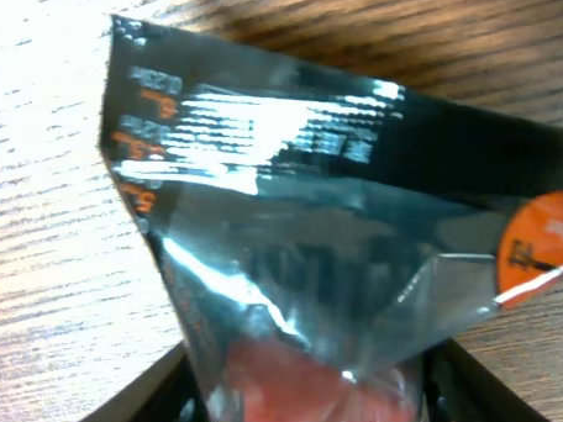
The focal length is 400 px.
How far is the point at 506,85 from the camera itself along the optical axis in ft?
0.22

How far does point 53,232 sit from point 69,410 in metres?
0.06

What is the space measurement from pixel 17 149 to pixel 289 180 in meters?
0.05

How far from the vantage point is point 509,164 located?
2.61 inches

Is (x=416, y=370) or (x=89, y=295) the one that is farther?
(x=89, y=295)

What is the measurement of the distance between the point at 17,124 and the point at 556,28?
0.313 ft

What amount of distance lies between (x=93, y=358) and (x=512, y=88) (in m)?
0.11

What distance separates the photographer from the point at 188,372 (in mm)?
79

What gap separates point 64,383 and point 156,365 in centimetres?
4.9

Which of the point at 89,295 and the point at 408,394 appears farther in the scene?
the point at 89,295

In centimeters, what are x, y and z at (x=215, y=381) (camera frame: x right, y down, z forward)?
(-1.1, 3.0, 7.1)

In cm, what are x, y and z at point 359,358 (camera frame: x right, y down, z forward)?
(1.4, 2.6, 6.9)

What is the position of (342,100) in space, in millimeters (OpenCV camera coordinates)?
(10, -18, 64)

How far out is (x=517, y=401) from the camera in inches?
2.32

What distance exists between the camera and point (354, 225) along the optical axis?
0.07 meters

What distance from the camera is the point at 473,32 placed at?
6.3 centimetres

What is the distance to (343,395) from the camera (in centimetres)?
7.0

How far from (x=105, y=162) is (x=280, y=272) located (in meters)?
0.04

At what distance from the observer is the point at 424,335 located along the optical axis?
0.07 meters

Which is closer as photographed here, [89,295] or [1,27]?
[1,27]

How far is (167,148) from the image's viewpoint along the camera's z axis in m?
0.07
